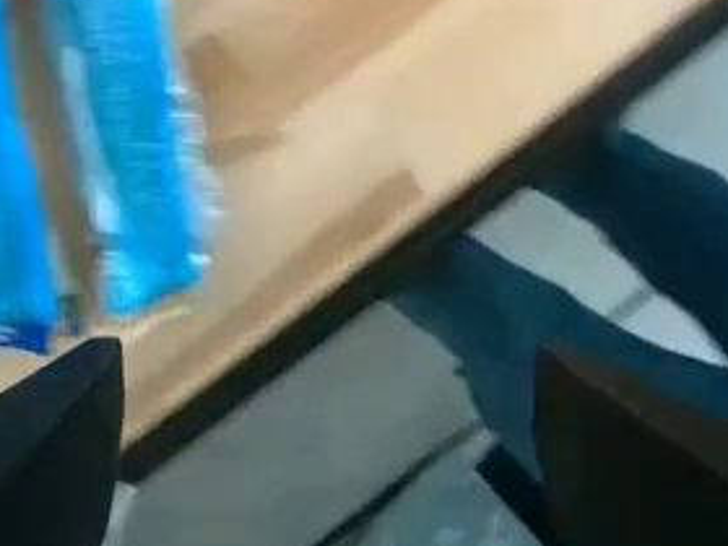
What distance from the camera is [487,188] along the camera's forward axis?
10.64 inches

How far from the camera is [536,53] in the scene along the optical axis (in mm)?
244

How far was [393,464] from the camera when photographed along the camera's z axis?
1998 mm

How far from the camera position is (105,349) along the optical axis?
3.88 inches

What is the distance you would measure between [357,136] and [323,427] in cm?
157.7

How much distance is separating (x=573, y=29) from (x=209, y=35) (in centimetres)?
11.2

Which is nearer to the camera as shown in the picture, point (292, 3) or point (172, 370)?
point (292, 3)

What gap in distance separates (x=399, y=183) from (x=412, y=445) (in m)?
1.793

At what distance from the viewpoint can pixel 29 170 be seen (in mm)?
161

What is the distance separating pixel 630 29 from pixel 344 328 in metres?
0.125

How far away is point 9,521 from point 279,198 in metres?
0.165

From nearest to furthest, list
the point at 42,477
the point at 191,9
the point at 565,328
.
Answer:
1. the point at 42,477
2. the point at 191,9
3. the point at 565,328

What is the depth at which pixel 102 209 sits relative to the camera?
0.576 feet

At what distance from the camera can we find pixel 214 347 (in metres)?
0.248

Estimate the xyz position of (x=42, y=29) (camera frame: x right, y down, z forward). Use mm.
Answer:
(-65, -49, 161)

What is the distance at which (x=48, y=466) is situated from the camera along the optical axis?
0.248ft

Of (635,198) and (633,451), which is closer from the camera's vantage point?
(633,451)

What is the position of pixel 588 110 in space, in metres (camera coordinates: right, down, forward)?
(0.069, -0.051, 0.272)

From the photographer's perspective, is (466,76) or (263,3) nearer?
(263,3)

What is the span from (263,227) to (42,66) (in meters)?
0.081

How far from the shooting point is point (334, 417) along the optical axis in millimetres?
1757

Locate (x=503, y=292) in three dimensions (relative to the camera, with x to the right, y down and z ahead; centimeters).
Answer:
(11.9, 1.6, 76.9)

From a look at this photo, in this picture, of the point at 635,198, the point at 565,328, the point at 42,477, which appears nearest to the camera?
the point at 42,477
